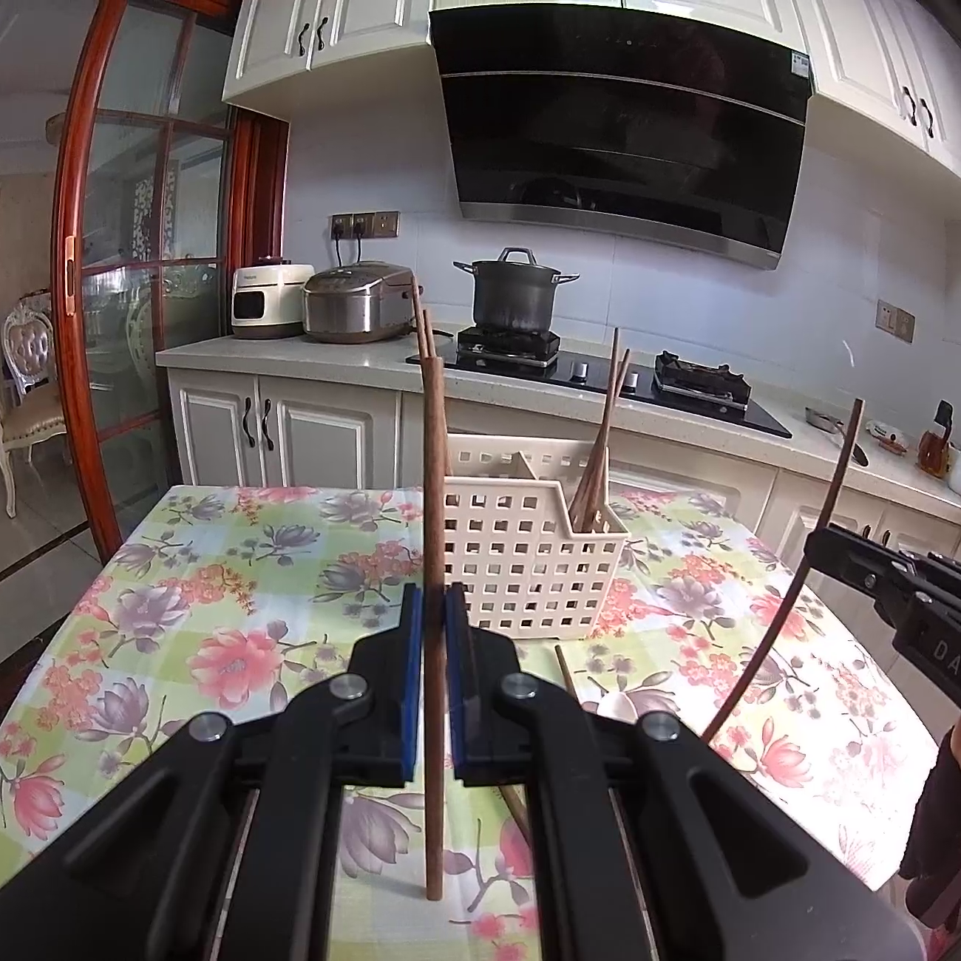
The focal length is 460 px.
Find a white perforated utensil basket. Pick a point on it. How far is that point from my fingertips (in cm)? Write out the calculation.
Where the fingertips would meet: at (433, 605), depth ≈ 13.1 cm
White perforated utensil basket: at (537, 579), depth ≈ 32.4 cm
Forward = object depth - fingertip depth = 32.4 - 13.1 = 19.3 cm
Right of the fingertips ≈ 7.5 cm
Down from the fingertips ≈ 3.3 cm
Distance = √(forward² + right² + down²) = √(19.3² + 7.5² + 3.3²) = 21.0 cm
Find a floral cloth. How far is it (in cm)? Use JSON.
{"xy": [236, 599], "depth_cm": 37.9}
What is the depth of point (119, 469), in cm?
122.7
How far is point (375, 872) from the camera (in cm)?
18.0
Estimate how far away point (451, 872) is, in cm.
18.2
